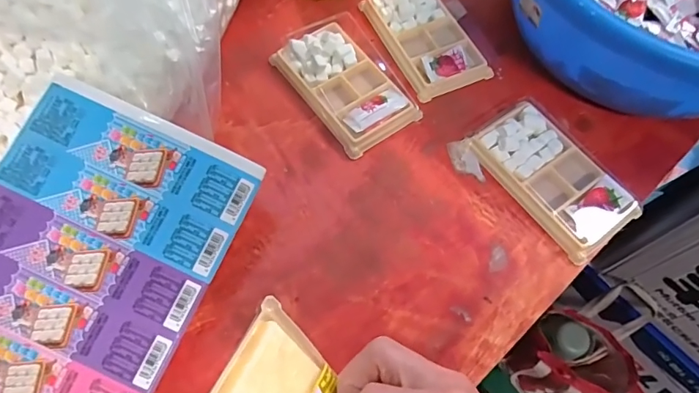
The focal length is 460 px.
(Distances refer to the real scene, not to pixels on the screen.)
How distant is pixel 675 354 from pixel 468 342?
2.070 ft

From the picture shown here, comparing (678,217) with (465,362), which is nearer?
(465,362)

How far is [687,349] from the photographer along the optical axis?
2.406 ft

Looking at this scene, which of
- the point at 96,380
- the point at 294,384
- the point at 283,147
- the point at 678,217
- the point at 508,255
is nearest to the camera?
the point at 294,384

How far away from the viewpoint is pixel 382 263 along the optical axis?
0.37 meters

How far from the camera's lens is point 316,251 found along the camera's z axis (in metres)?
0.37

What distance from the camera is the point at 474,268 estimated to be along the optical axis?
36.7cm

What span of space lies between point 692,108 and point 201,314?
429 millimetres

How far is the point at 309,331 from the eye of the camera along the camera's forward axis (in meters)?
0.34

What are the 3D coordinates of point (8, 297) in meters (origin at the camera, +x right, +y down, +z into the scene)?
(-0.228, 0.067, 0.309)

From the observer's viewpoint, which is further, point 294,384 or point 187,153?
point 187,153

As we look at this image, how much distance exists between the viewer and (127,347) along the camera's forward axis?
0.31 m

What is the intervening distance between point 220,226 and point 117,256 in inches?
2.86

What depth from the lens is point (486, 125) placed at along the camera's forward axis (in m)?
0.41

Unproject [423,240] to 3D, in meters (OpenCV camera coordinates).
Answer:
(0.060, 0.036, 0.376)

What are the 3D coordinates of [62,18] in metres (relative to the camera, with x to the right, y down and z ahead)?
(-0.241, -0.149, 0.387)

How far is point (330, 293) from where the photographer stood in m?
0.36

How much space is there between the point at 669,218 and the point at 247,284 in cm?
56.9

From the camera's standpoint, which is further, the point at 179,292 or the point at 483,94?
the point at 483,94

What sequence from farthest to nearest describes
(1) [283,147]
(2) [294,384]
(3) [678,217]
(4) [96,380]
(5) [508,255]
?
(3) [678,217] > (1) [283,147] > (5) [508,255] > (4) [96,380] > (2) [294,384]

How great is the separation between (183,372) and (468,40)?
1.260ft

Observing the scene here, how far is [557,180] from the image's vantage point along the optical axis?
39.2cm

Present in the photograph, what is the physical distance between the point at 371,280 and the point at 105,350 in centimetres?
19.0
